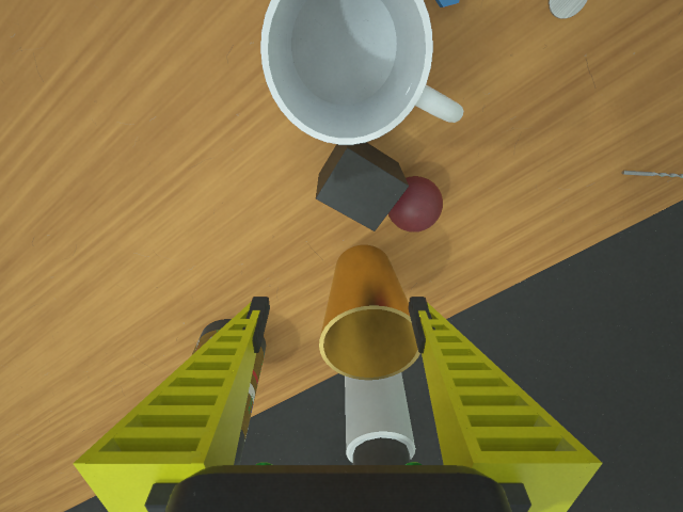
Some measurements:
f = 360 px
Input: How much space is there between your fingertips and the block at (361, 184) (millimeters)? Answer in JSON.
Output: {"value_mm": 102}
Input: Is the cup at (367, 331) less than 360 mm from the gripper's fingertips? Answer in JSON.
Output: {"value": true}
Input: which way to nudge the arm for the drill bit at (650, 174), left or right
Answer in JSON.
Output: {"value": "right"}
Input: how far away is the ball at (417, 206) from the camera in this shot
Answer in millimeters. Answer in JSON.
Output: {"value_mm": 258}
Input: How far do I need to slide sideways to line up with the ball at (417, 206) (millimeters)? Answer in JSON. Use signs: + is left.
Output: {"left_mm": -56}
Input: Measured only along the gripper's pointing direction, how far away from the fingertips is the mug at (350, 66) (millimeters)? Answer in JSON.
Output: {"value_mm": 146}
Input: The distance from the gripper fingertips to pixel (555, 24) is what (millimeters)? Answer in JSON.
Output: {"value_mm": 233}
